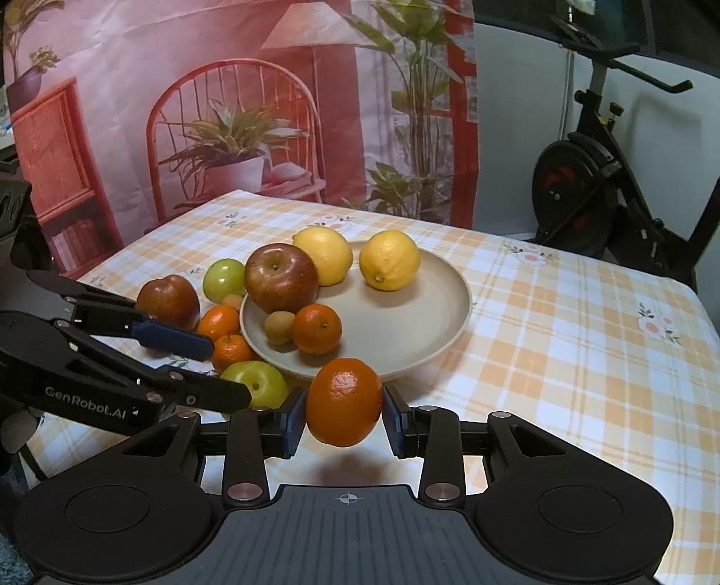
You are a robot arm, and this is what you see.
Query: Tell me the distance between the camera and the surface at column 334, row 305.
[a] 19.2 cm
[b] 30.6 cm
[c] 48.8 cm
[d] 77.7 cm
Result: [b]
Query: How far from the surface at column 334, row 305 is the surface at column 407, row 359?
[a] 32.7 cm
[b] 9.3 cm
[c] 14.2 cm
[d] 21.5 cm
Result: [b]
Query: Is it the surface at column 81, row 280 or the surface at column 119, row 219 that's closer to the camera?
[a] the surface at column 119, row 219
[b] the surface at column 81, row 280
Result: [b]
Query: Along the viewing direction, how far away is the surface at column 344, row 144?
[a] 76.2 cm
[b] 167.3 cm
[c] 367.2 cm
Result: [a]
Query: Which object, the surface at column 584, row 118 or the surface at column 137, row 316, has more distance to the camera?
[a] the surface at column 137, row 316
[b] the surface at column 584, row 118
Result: [b]
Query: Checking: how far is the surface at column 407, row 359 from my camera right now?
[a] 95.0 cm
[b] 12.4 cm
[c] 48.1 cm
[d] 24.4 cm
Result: [d]
